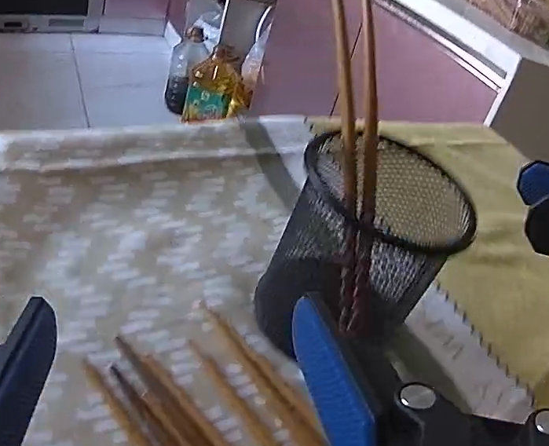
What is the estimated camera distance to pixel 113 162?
30.0 cm

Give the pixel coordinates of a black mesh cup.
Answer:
[367, 245]

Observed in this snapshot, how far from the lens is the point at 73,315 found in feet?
0.724

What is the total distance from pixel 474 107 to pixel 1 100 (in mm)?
1566

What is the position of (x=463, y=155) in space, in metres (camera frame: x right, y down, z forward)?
(0.206, -0.067, 0.489)

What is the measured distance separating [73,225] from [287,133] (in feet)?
0.642

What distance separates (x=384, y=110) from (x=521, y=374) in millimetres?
806

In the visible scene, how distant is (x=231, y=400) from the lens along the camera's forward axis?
0.217 metres

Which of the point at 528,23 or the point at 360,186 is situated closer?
the point at 360,186

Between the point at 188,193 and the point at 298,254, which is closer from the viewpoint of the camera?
the point at 298,254

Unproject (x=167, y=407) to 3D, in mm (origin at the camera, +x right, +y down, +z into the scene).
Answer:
(-45, 83, 203)

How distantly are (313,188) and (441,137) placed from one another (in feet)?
1.140

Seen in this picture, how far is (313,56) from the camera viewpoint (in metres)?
1.226

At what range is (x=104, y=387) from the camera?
0.654ft

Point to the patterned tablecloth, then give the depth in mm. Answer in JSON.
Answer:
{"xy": [53, 221], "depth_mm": 258}

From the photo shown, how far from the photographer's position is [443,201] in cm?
23.8

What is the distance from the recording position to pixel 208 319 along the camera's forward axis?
0.247 metres

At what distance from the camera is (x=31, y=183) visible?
263 mm

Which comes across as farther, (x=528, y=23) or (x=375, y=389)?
(x=528, y=23)
